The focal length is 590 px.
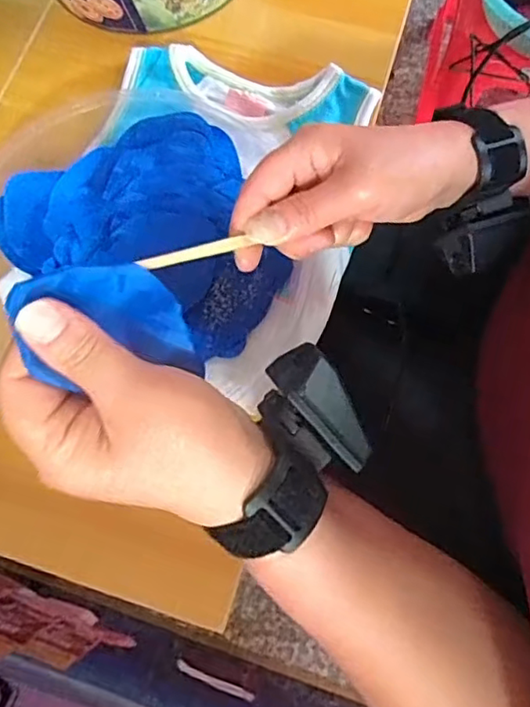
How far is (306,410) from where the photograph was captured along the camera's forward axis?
0.981 feet

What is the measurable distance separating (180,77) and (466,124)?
9.29 inches

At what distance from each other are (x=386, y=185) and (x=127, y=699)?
0.569 meters

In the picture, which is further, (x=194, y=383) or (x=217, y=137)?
(x=217, y=137)

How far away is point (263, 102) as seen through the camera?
0.427 metres

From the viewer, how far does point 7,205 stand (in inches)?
16.44

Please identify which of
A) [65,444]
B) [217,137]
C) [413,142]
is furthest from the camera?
[217,137]

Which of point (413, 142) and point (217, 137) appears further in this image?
point (217, 137)

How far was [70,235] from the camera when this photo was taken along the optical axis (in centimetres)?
39.9

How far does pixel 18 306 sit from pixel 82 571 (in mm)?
217

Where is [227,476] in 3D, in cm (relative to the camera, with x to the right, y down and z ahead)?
(-1.4, 4.9, 27.3)

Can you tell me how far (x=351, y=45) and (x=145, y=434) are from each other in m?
0.350

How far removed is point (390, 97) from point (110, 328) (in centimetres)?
81.6

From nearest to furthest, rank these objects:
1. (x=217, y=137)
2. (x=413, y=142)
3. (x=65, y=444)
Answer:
(x=65, y=444)
(x=413, y=142)
(x=217, y=137)

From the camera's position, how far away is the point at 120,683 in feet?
2.220

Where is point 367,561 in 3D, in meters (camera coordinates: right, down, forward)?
(0.053, 0.098, 0.313)

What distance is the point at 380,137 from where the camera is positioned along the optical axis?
0.301 metres

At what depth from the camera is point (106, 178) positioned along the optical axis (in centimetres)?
40.8

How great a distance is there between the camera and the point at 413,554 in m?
0.338

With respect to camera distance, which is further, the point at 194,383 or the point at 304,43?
the point at 304,43

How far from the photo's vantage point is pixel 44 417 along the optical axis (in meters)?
0.262

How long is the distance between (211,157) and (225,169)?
0.013m

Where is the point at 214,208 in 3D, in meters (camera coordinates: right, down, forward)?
(-0.035, -0.104, 0.407)
